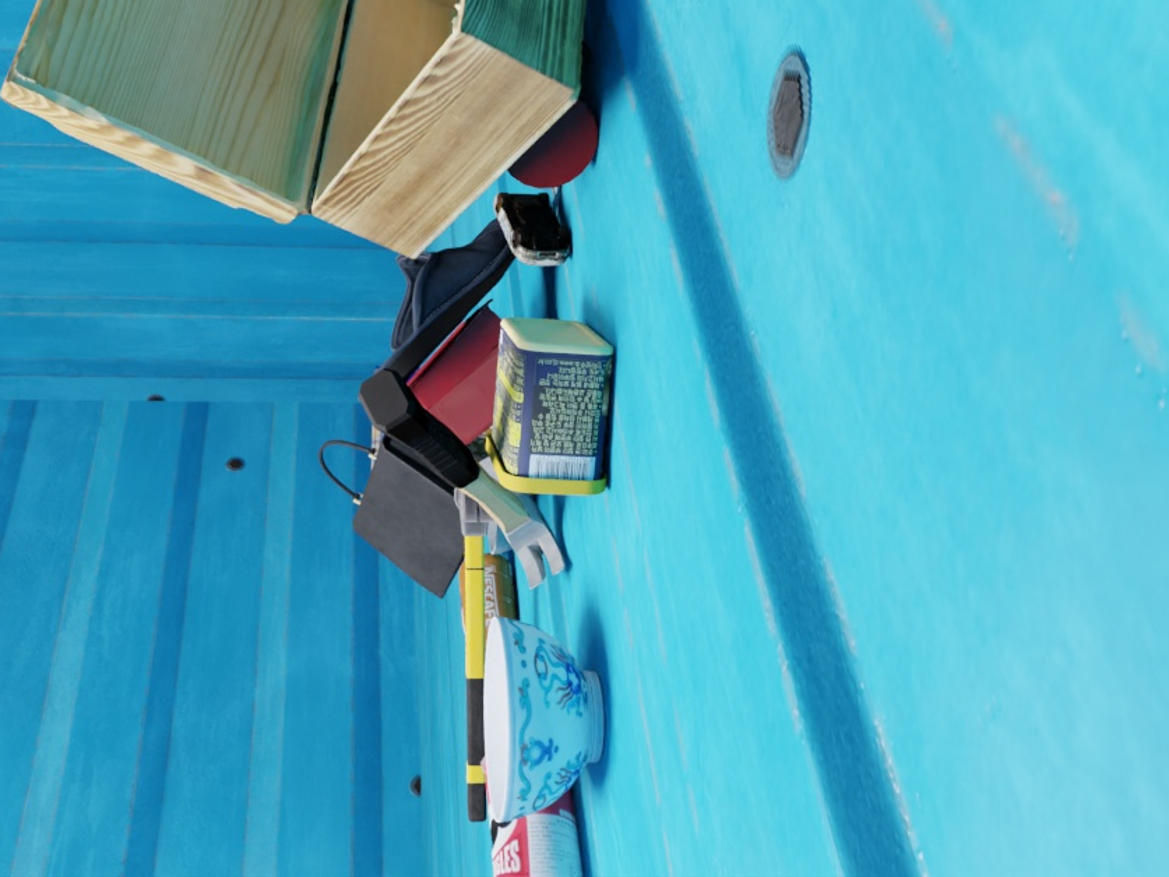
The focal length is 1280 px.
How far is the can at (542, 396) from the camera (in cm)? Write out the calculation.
Edges: (551, 318), (552, 495)
Actual span: about 12.9 cm
Span in pixels = sqrt((552 - 551)^2 + (495 - 318)^2) = 177 px
Distance = focal length * actual span / span in pixels = 1280 * 12.9 / 177 = 93.3 cm
